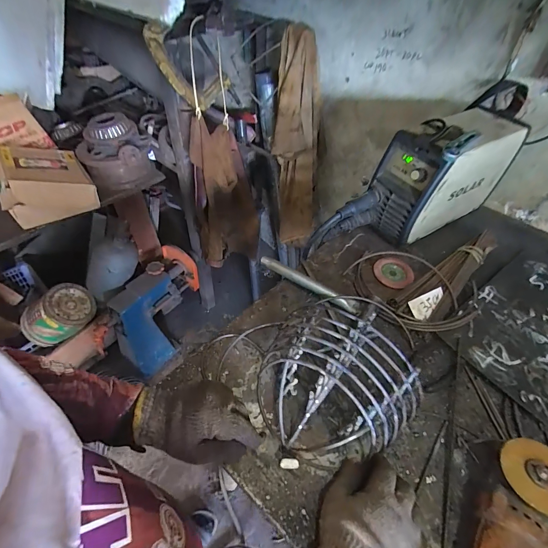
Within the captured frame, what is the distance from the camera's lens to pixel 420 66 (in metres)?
0.834

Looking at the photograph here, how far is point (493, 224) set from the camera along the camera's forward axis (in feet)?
2.605

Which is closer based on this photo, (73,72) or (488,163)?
(488,163)

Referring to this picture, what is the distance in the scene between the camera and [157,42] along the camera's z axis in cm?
74.1

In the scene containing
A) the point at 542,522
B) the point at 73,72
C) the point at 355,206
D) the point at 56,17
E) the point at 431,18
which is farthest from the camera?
the point at 73,72

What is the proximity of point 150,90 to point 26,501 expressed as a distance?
147.3 cm

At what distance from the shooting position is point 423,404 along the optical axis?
498 millimetres

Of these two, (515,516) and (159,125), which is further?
(159,125)

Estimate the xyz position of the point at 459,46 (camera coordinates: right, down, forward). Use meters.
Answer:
(0.442, -0.543, 0.744)

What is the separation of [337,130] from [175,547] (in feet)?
3.672

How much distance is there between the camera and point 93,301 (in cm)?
121.0

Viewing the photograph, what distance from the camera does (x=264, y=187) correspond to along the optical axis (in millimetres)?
1377

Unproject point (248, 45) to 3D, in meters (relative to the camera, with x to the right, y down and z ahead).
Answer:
(-0.074, -0.676, 0.924)

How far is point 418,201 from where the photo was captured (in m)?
0.622

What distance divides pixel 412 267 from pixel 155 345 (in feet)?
3.472

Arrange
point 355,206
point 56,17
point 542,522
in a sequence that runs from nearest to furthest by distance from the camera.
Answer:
point 542,522 → point 355,206 → point 56,17

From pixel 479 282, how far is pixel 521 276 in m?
0.114

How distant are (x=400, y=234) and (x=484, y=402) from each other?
34.3 centimetres

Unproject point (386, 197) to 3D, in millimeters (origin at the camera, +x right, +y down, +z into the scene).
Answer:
(241, -164, 667)

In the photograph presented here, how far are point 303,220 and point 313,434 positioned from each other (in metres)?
0.851

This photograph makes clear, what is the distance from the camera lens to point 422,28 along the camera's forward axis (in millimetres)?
782

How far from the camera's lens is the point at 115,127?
3.084ft

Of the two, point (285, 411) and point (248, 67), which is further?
point (248, 67)
